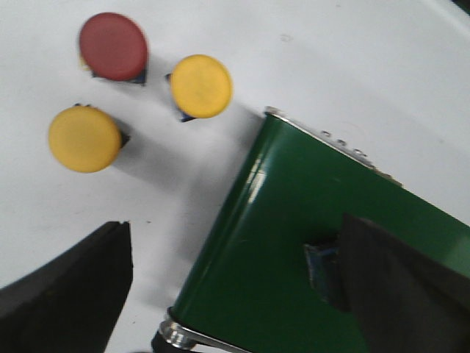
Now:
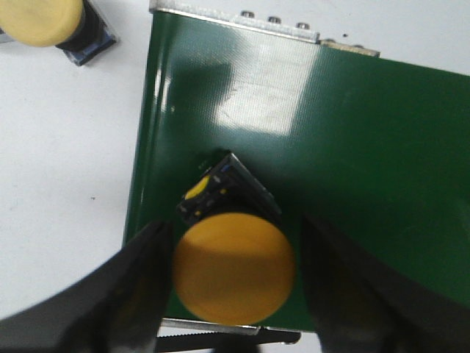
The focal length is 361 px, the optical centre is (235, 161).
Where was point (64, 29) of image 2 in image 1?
[214, 111]
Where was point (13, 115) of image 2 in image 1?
hidden
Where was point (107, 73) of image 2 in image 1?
[194, 131]
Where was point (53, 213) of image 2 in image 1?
hidden
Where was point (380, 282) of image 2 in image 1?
on the gripper
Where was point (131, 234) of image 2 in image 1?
[203, 264]
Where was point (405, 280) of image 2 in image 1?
on the gripper
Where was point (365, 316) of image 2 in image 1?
on the gripper
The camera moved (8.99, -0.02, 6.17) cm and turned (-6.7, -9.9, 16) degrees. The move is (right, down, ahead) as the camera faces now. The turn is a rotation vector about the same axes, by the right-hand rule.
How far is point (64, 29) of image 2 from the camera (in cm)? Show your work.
Match in image 1: (214, 111)
Lens distortion: small
With the camera's turn undone = (214, 111) rotated by (6.7, 9.9, -16) degrees = (257, 67)
Parallax in x = 257 - 64 = 193 px
Pixels from centre = 257 - 235 = 22 px
Depth = (focal length * move right - pixels from centre * move ahead) / parallax = (361 * 8.99 - 22 * 6.17) / 193 = (3245.39 - 135.74) / 193 = 3109.65 / 193 = 16.1 cm
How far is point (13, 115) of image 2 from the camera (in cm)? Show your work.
Match in image 1: hidden, so can't triangulate
Depth by eye ≈ 23.6 cm
